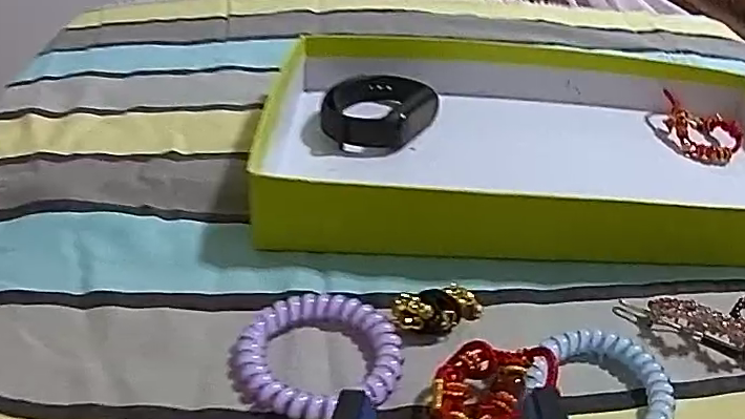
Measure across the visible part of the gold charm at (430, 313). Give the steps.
Real size ≈ 3.2 cm
Edges: (392, 320), (481, 305)
Size in the image = √((481 - 392)² + (320 - 305)²) = 90 px
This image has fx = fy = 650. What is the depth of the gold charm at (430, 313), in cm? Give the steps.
Depth = focal length · real size / size in the image = 650 · 3.2 / 90 = 23.1 cm
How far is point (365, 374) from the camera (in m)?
0.202
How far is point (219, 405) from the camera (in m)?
0.185
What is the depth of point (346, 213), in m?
0.234
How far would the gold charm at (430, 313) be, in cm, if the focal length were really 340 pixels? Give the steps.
Depth = focal length · real size / size in the image = 340 · 3.2 / 90 = 12.1 cm
